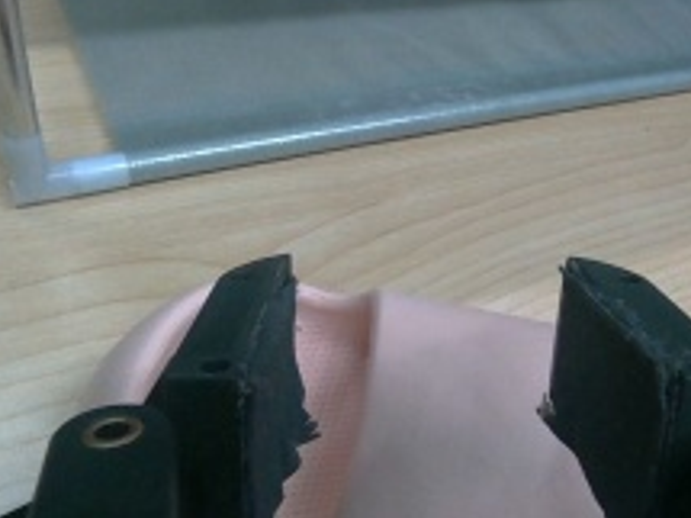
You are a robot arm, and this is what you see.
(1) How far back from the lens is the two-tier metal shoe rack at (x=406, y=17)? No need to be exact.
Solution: It's roughly 0.33m from the lens.
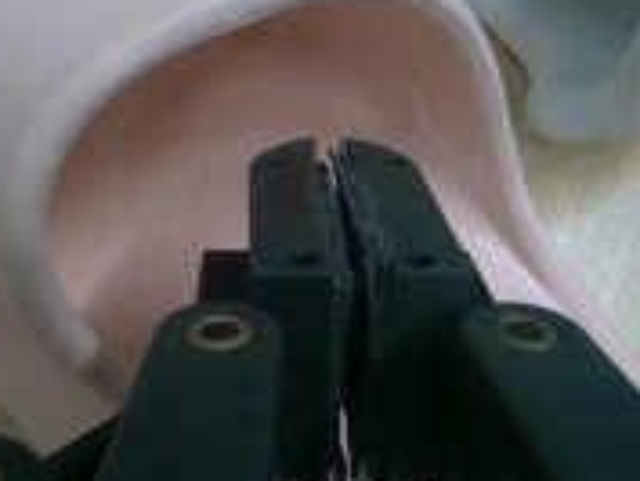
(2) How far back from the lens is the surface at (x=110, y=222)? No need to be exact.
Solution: It's roughly 0.16m from the lens.
